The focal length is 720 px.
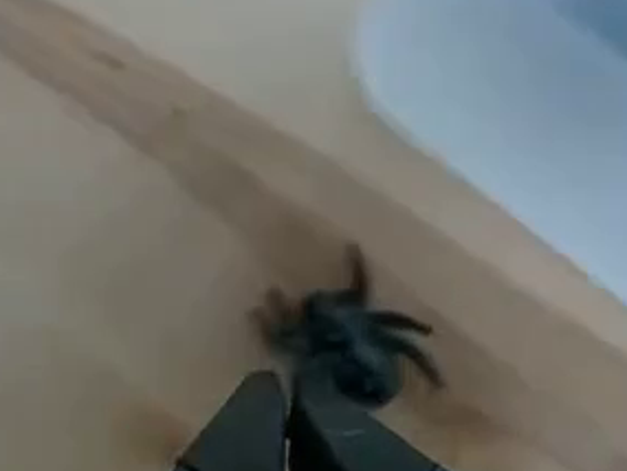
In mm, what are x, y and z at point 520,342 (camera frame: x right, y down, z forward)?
(38, 20, 139)

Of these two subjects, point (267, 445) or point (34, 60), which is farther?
point (34, 60)

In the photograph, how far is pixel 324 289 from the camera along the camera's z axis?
0.133 m

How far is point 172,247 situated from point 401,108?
51mm

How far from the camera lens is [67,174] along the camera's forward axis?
12.8 centimetres

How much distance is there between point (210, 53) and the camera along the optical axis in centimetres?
13.8

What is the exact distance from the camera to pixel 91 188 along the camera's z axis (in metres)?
0.128

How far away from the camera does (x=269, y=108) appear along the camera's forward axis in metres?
0.138

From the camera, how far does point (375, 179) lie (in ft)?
0.458

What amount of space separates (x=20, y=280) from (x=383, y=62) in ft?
0.262

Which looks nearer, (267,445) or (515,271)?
(267,445)

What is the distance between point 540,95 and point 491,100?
0.033ft

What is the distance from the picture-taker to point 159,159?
13.2 cm

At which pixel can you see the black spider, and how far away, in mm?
(350,348), 128 mm

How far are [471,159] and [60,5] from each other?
3.28 inches

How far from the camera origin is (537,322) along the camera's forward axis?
140 mm

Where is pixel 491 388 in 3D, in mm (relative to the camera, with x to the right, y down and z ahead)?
(33, 28, 136)

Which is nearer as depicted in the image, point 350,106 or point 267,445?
point 267,445
